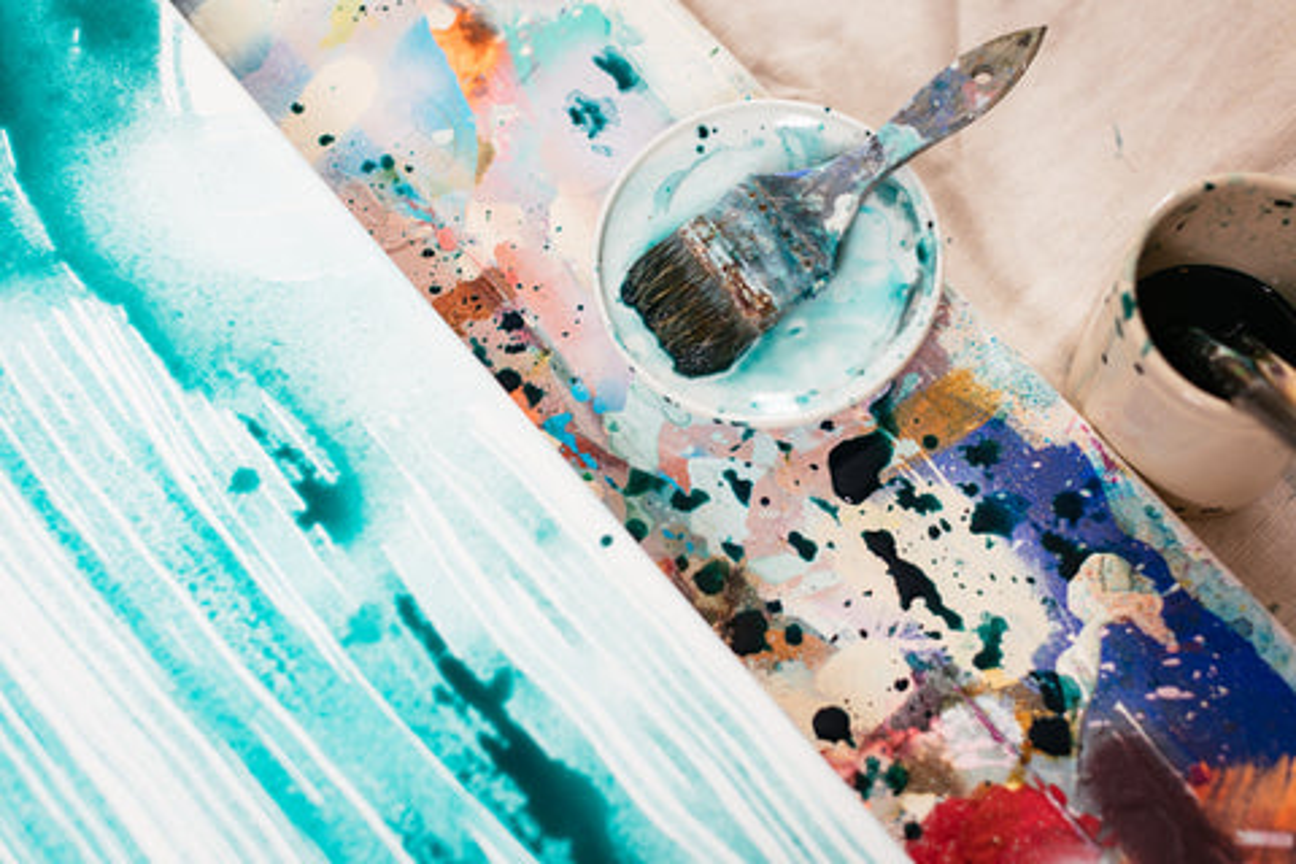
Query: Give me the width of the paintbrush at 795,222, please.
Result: The paintbrush at 795,222: about 1.8 inches.
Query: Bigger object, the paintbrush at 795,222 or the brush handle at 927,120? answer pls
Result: my pick is the paintbrush
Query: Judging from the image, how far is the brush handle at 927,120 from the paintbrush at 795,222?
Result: ~2.5 inches
